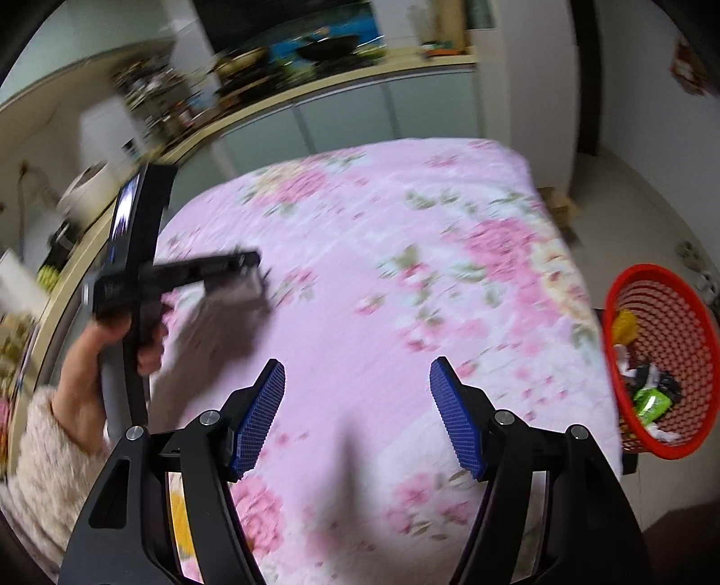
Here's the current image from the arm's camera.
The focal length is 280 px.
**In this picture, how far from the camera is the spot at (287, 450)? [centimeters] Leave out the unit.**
17.2

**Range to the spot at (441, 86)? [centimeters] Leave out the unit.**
83.9

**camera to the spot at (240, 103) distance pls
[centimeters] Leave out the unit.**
113.1

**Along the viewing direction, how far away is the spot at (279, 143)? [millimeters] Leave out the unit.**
1037

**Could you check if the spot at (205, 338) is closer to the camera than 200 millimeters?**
no

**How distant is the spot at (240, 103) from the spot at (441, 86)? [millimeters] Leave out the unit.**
1032

